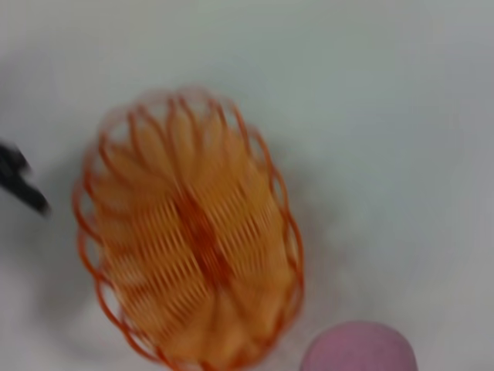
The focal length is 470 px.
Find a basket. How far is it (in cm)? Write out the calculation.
Location: (189, 223)
Edges: (84, 264), (287, 202)
Span in the image = √((287 − 84)² + (264 − 202)²) = 212 px
Real span ≈ 14.3 cm
Distance from the camera = focal length × real span ÷ span in the image = 470 × 14.3 ÷ 212 = 31.7 cm
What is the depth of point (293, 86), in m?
0.346
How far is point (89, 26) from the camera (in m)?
0.417
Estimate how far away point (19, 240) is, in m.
0.339
